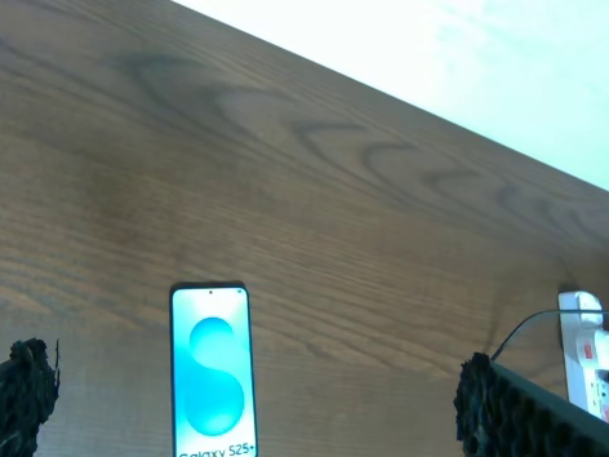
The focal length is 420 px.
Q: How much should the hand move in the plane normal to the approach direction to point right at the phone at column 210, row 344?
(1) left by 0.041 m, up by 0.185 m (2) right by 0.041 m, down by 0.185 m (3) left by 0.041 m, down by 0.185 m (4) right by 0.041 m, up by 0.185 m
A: 3
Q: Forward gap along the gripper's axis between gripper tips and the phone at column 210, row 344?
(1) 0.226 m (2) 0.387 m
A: 1
